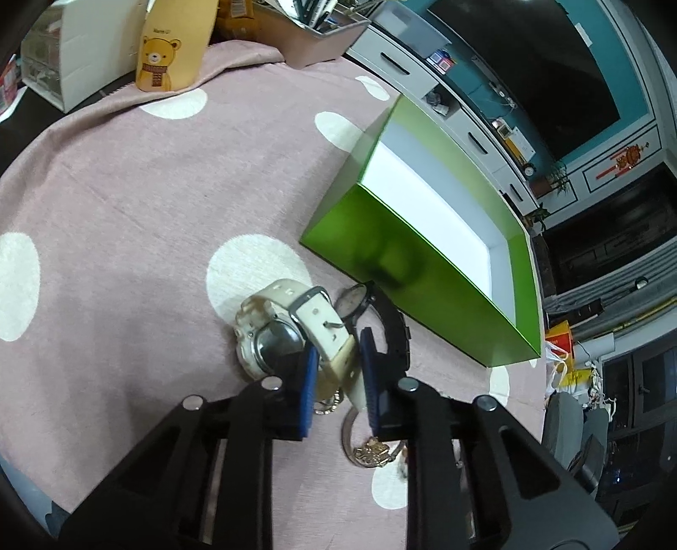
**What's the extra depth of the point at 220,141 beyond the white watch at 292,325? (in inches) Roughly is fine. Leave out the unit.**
3

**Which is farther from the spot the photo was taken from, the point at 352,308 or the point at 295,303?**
point at 352,308

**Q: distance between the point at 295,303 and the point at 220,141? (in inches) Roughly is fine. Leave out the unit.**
6

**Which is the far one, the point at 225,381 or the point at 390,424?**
point at 225,381

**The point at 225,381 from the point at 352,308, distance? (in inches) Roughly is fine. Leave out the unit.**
4

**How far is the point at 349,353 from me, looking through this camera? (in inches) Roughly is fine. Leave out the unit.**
4

